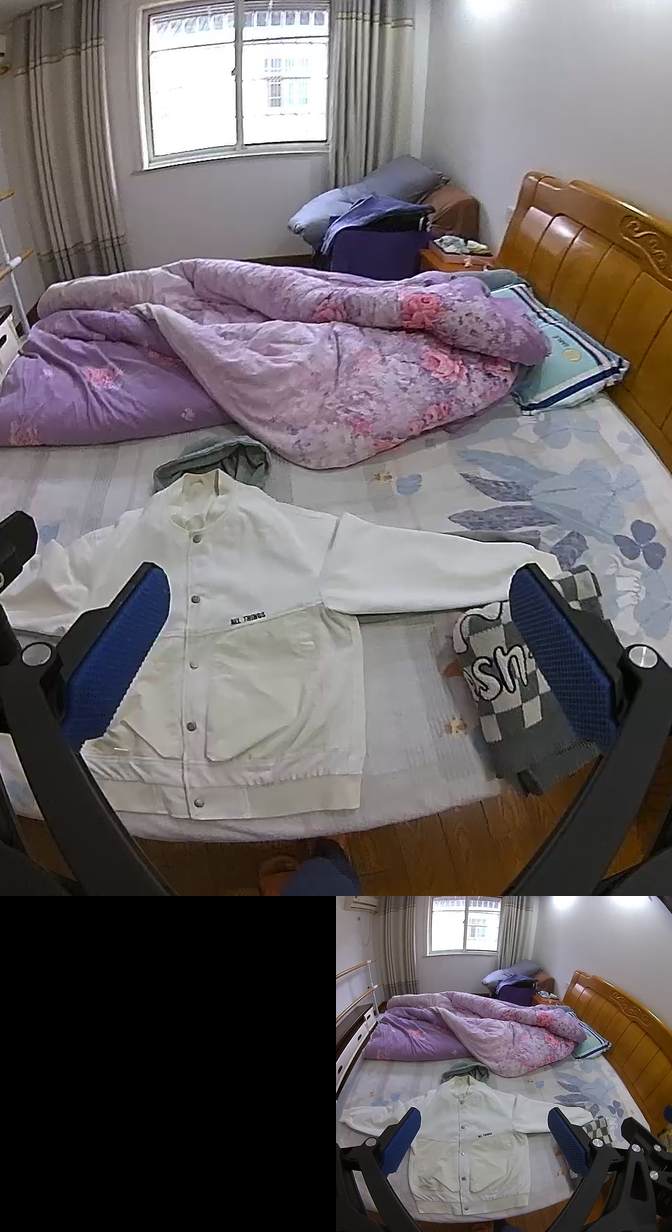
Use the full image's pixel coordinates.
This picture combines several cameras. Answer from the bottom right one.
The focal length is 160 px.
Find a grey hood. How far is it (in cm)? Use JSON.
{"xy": [467, 1071], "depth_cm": 93.4}
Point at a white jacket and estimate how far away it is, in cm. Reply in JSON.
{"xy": [468, 1143], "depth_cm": 59.9}
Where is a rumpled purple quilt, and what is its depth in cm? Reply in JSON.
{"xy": [474, 1031], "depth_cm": 98.3}
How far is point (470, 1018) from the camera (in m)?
1.15
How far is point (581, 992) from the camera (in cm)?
148.2
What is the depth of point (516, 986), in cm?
213.6
